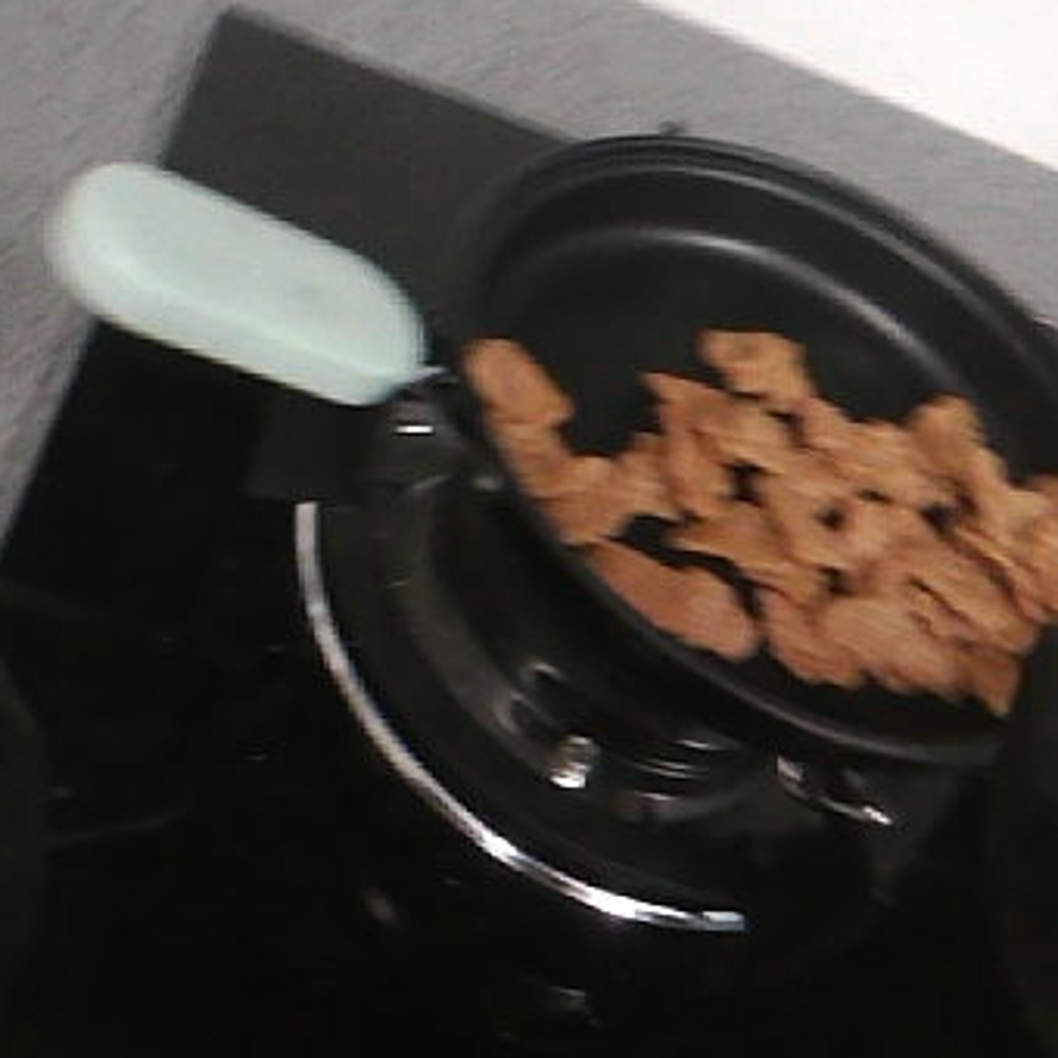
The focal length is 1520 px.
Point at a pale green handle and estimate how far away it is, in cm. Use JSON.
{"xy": [197, 272], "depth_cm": 24.2}
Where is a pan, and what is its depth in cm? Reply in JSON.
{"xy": [627, 247], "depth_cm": 36.7}
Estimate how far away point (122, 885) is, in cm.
29.6
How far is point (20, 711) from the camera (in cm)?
9.8
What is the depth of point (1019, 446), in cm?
36.5
